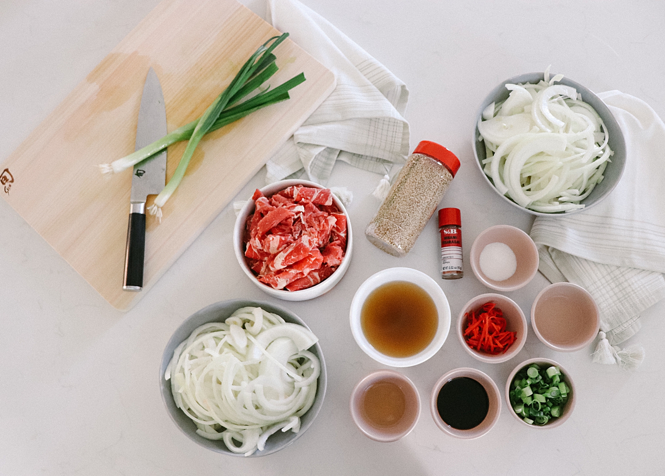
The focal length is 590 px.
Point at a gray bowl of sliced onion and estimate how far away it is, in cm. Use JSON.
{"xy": [245, 379], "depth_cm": 76.4}
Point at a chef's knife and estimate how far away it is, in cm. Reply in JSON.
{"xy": [144, 179], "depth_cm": 85.9}
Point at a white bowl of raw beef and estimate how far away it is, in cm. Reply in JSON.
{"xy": [252, 274], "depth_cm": 80.4}
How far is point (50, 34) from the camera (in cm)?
96.1
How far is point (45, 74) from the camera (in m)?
0.951
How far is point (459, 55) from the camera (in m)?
0.938
